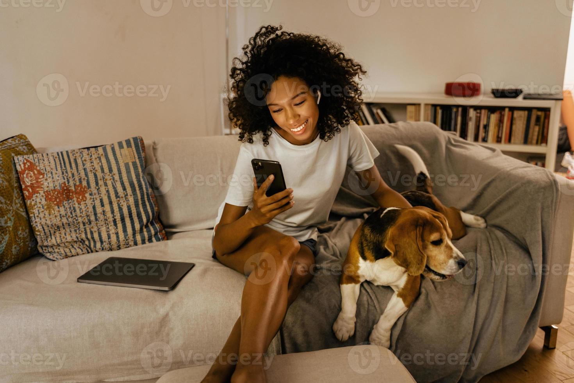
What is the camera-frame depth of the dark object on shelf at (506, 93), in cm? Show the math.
Edges: (491, 92), (522, 92)
True size parallel to the image plane ≈ 22.6 cm
Size in pixels = 522 - 491 = 31 px
Focal length ≈ 440 px
Distance = focal length × true size / size in pixels = 440 × 22.6 / 31 = 320.8 cm
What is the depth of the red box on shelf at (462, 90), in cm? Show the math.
Edges: (444, 89), (481, 89)
True size parallel to the image plane ≈ 26.8 cm
Size in pixels = 481 - 444 = 37 px
Distance = focal length × true size / size in pixels = 440 × 26.8 / 37 = 318.7 cm
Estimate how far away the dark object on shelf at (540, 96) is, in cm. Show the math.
Edges: (522, 96), (562, 96)
True size parallel to the image plane ≈ 27.6 cm
Size in pixels = 562 - 522 = 40 px
Distance = focal length × true size / size in pixels = 440 × 27.6 / 40 = 303.6 cm
